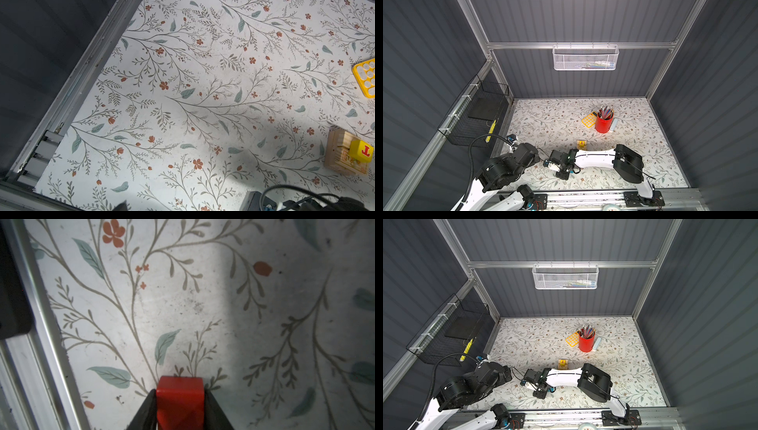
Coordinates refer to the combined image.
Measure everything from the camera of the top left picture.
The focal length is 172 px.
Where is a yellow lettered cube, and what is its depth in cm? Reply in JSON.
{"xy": [361, 150], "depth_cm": 31.7}
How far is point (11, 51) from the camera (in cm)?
26.3
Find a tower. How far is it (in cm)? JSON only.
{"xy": [345, 156], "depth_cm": 33.0}
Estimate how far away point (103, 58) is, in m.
0.354
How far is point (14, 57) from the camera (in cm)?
26.9
